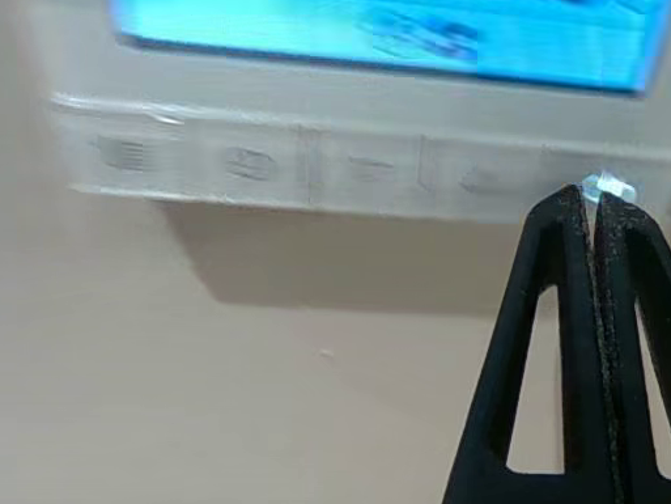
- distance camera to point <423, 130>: 0.111 m
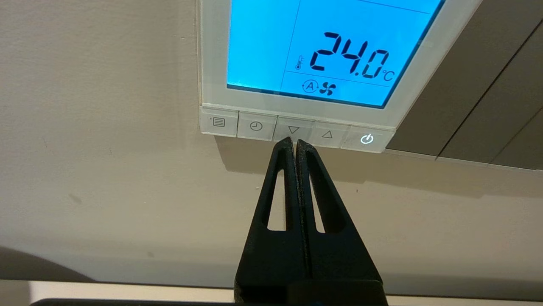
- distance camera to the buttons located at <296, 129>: 0.118 m
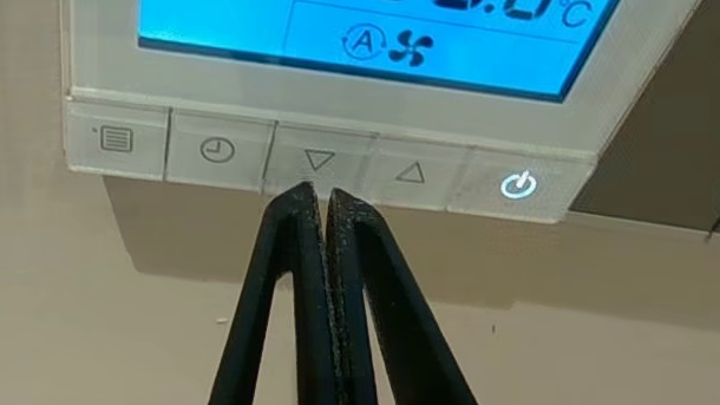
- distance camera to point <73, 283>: 0.158 m
